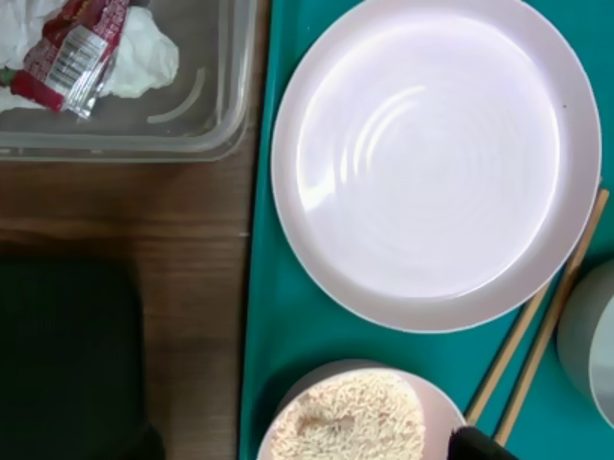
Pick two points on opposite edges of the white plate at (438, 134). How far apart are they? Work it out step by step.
Physical size ≈ 18.5 cm
Edges: (272, 165), (599, 165)
Size in pixels = 599 - 272 = 327 px
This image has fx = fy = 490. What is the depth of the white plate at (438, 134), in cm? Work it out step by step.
Distance from the camera = focal length * physical size / size in pixels = 490 * 18.5 / 327 = 27.7 cm
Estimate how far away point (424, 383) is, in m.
0.27
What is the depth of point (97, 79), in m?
0.24
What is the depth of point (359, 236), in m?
0.28
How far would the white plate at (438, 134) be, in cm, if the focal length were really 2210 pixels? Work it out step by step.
Distance from the camera = focal length * physical size / size in pixels = 2210 * 18.5 / 327 = 125.0 cm
